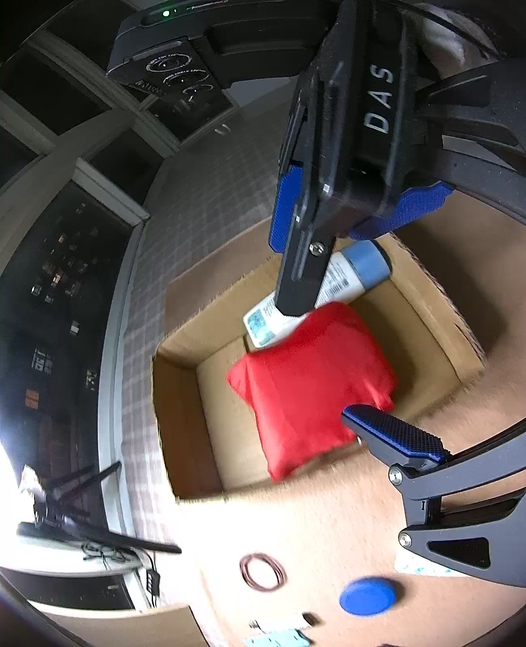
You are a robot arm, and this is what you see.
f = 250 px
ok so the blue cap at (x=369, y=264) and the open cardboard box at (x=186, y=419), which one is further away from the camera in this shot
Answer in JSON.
{"result": "open cardboard box"}
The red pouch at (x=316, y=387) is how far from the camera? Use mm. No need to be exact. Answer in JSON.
{"result_mm": 165}
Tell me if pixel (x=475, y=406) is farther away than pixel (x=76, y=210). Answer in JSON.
{"result": false}
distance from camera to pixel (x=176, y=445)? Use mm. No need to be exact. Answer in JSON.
{"result_mm": 204}
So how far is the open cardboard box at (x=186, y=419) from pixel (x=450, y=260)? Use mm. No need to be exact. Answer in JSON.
{"result_mm": 311}
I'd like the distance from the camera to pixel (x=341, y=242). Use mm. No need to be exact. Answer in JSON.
{"result_mm": 216}
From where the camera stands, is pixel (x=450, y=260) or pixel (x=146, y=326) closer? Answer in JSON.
{"result": "pixel (x=450, y=260)"}
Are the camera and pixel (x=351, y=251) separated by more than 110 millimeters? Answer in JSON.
{"result": true}
